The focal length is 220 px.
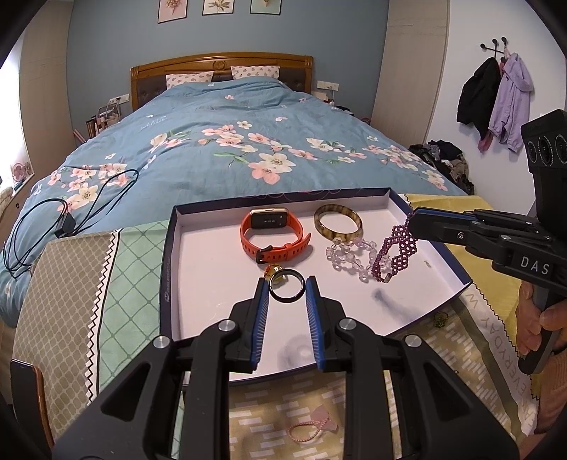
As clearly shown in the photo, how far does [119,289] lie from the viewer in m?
0.164

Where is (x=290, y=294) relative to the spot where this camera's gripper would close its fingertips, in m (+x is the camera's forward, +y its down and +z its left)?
(0.058, 0.025, -0.004)

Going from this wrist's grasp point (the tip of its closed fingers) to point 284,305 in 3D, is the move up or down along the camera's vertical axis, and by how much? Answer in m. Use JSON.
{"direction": "down", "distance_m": 0.032}

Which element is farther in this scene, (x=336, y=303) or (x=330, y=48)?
(x=330, y=48)

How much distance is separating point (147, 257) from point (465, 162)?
1.914m

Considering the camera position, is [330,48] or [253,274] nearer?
[253,274]

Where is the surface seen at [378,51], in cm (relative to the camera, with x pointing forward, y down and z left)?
(170.7, -203.0, -106.1)

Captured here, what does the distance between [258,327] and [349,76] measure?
8.580 feet

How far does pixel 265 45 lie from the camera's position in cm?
154.1

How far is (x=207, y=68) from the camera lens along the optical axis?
59.29 inches

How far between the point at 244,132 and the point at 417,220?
69.8 centimetres

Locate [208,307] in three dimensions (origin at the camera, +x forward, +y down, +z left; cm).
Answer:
(17.0, 6.8, 6.6)

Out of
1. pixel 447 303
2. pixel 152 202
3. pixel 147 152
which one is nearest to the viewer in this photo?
pixel 447 303

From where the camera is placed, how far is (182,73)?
57.18 inches

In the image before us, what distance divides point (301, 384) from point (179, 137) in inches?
27.57

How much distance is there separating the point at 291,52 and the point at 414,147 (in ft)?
4.862

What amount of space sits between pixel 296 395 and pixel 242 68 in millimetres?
2105

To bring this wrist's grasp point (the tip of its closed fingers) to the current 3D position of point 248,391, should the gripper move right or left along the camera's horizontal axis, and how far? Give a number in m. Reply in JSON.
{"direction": "left", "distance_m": 0.026}

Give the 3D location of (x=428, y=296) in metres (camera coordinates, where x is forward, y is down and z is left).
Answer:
(0.193, 0.075, -0.156)

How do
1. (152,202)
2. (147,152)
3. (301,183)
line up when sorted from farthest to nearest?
(147,152) → (301,183) → (152,202)

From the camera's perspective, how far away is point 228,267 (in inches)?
8.03

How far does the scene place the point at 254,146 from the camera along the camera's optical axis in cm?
58.4

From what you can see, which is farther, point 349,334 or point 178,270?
point 178,270

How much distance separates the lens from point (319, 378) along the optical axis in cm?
13.4

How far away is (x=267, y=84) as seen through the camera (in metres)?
1.511

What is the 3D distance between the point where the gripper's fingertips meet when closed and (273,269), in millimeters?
65

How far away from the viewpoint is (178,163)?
449 mm
